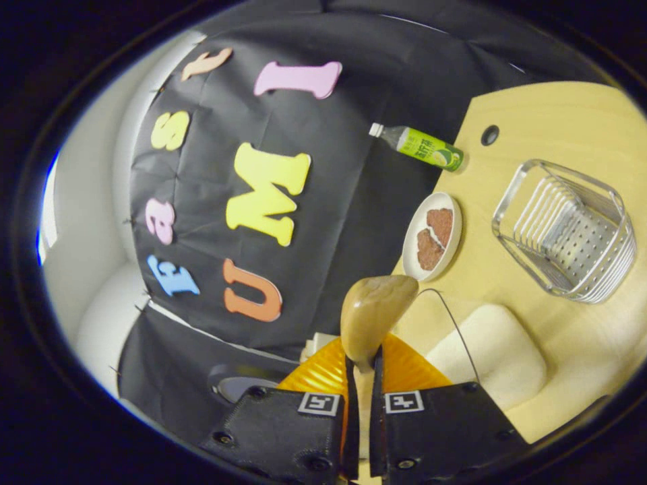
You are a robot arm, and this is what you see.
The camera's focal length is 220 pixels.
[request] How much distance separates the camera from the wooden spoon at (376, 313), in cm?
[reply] I'd say 8.4 centimetres.
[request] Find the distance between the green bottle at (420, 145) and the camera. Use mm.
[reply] Its depth is about 348 millimetres.
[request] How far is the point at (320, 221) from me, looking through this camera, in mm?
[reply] The point at (320, 221) sits about 724 millimetres away.
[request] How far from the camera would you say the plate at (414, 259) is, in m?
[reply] Estimated at 0.462 metres.
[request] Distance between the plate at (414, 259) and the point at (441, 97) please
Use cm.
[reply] Just about 57.9 centimetres.
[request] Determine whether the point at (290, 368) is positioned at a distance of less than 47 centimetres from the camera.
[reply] No
